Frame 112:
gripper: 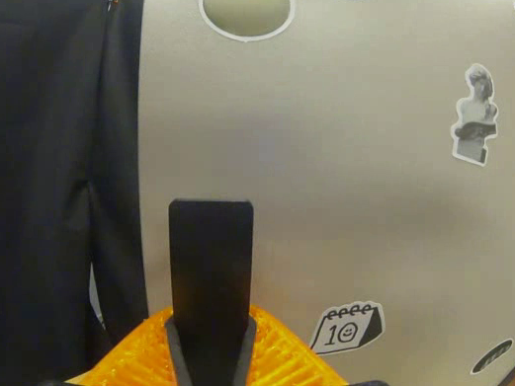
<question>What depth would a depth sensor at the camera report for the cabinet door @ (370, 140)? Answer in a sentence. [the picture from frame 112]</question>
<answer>The distance from the camera to the cabinet door @ (370, 140) comes out to 13.9 centimetres.</answer>
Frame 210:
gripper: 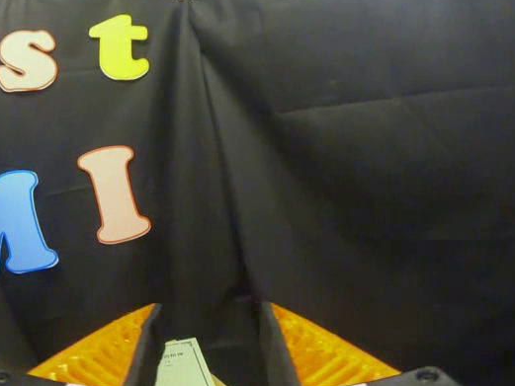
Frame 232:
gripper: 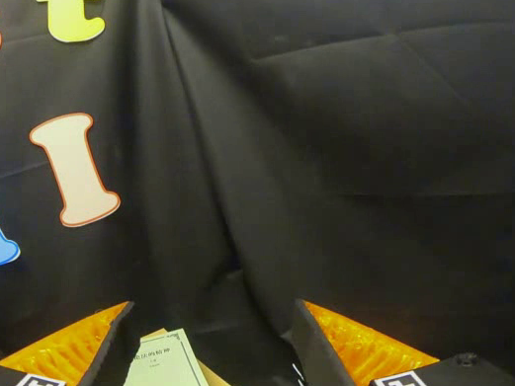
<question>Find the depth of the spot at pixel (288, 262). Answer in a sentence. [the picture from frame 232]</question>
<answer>The depth of the spot at pixel (288, 262) is 76.4 centimetres.</answer>
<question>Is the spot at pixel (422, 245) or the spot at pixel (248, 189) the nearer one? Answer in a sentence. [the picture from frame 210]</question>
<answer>Depth-wise, of the spot at pixel (422, 245) and the spot at pixel (248, 189), the nearer is the spot at pixel (422, 245).</answer>
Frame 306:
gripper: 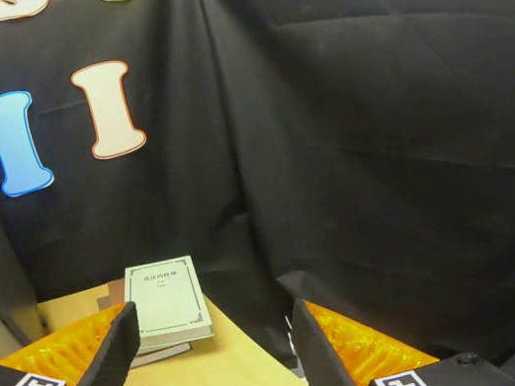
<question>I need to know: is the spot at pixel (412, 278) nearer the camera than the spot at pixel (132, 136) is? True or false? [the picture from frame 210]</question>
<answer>true</answer>
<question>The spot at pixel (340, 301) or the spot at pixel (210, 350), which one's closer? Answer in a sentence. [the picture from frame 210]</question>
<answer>Between the spot at pixel (340, 301) and the spot at pixel (210, 350), the nearer to the camera turns out to be the spot at pixel (340, 301).</answer>
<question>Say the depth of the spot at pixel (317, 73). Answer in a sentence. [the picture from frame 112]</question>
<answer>The camera sees the spot at pixel (317, 73) at a depth of 13.2 centimetres.</answer>
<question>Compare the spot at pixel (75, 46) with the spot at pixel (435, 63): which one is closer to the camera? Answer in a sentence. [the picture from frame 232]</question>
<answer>Comparing how far the spot at pixel (75, 46) and the spot at pixel (435, 63) are from the camera, the nearer is the spot at pixel (435, 63).</answer>
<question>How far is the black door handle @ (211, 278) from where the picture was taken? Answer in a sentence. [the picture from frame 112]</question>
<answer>The distance from the camera to the black door handle @ (211, 278) comes out to 10.8 centimetres.</answer>
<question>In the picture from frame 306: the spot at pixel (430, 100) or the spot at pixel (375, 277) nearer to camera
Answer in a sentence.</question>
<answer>Of the two, the spot at pixel (430, 100) and the spot at pixel (375, 277), the one nearest the camera is the spot at pixel (430, 100).</answer>
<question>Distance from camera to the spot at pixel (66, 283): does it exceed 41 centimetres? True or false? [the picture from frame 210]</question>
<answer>true</answer>
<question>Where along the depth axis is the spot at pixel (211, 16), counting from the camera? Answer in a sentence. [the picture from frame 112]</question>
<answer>The z-distance from the camera to the spot at pixel (211, 16) is 12.3 centimetres.</answer>
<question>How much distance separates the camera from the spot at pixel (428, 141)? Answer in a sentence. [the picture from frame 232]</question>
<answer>The estimated depth of the spot at pixel (428, 141) from the camera is 54.4 centimetres.</answer>
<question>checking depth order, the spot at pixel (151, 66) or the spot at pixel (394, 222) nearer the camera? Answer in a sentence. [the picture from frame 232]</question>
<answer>In the comparison between the spot at pixel (151, 66) and the spot at pixel (394, 222), the closer to the camera is the spot at pixel (394, 222).</answer>
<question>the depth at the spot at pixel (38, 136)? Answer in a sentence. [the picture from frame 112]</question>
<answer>The distance from the camera to the spot at pixel (38, 136) comes out to 76.9 centimetres.</answer>
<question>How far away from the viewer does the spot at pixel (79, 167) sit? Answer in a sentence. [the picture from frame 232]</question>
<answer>Looking through the camera, the spot at pixel (79, 167) is about 69.7 centimetres away.</answer>
